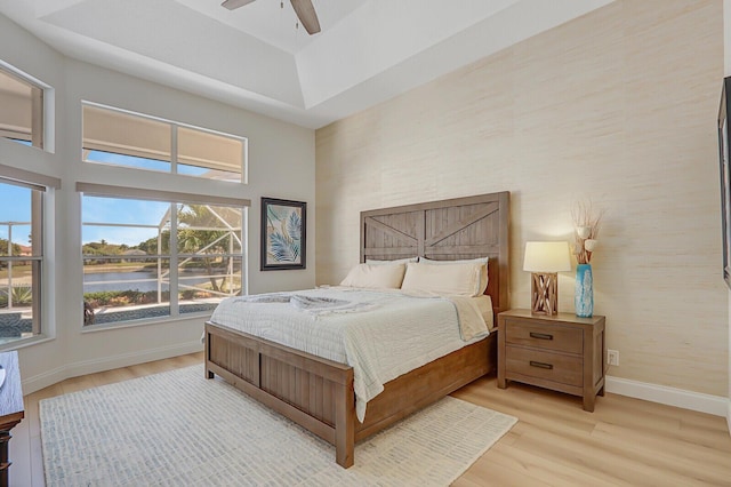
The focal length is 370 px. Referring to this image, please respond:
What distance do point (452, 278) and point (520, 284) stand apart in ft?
2.20

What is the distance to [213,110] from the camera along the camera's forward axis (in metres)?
4.73

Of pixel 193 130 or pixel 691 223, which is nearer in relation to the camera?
pixel 691 223

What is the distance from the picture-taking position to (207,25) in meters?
3.74

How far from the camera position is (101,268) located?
3986 mm

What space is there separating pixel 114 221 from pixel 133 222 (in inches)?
6.9

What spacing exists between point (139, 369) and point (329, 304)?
7.87ft

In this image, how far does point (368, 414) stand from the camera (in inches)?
87.0

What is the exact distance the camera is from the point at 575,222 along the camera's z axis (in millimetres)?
3229

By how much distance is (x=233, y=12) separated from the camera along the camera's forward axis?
145 inches

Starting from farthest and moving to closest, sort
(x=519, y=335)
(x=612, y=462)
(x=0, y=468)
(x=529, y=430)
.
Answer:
1. (x=519, y=335)
2. (x=529, y=430)
3. (x=612, y=462)
4. (x=0, y=468)

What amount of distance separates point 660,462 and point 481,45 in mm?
3526

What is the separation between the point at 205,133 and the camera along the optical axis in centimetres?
479

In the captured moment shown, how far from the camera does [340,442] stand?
2059 mm

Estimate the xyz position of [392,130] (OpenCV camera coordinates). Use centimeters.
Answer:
(35, -146, 479)

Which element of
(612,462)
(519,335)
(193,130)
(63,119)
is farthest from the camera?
(193,130)

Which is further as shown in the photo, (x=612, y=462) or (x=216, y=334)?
(x=216, y=334)

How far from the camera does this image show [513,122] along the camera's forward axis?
12.0ft

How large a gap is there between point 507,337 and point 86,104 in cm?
475

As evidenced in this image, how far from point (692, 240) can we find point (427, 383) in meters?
2.19

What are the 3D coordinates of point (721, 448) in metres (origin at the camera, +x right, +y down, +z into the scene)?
(2.07, 1.19, 2.15)

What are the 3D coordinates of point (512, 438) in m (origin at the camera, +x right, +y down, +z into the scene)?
(0.92, 1.22, 2.31)
